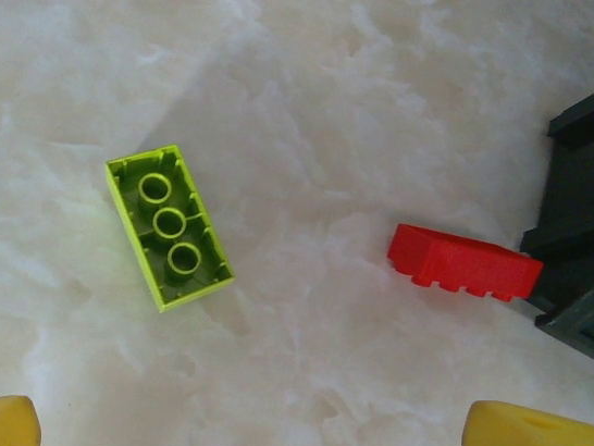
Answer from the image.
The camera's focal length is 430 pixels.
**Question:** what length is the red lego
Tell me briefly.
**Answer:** The longest measurement of the red lego is around 70 mm.

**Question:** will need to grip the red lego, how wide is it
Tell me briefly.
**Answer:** The width across the red lego works out to 24 mm.

